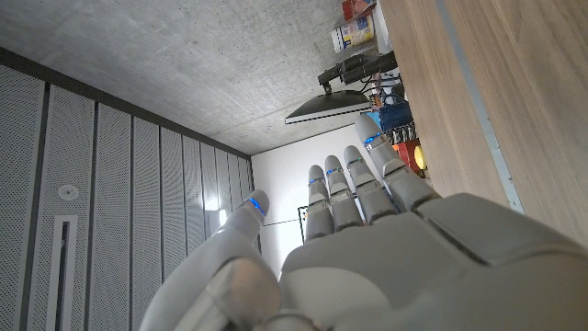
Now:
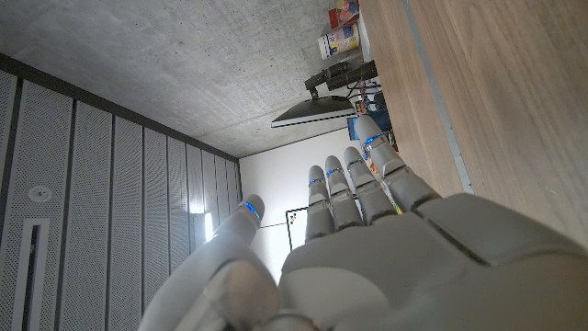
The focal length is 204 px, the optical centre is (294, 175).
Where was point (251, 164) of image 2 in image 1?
[263, 161]
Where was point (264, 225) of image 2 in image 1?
[275, 222]
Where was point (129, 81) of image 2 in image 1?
[146, 82]
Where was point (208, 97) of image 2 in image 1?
[221, 96]
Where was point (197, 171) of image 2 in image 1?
[211, 169]
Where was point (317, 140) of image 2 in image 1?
[329, 135]
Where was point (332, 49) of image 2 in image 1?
[345, 42]
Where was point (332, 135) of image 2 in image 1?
[344, 130]
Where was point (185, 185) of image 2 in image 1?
[200, 182]
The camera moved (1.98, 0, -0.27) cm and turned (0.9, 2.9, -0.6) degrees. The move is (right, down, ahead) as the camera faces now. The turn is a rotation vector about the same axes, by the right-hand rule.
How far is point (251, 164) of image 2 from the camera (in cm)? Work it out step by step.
Same point in image 1: (263, 161)
Lens distortion: small
Without the rotation = (263, 161) rotated by (-0.9, -2.9, 0.6) degrees = (253, 164)
Shift in x = 253 - 251 = 2 px, too small to triangulate
Depth by eye ≈ 261.9 cm
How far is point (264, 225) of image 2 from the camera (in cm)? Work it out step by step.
Same point in image 1: (275, 222)
Lens distortion: small
Without the rotation = (275, 222) rotated by (-0.9, -2.9, 0.6) degrees = (264, 225)
Shift in x = 264 - 264 = 0 px, too small to triangulate
Depth by eye ≈ 243.3 cm
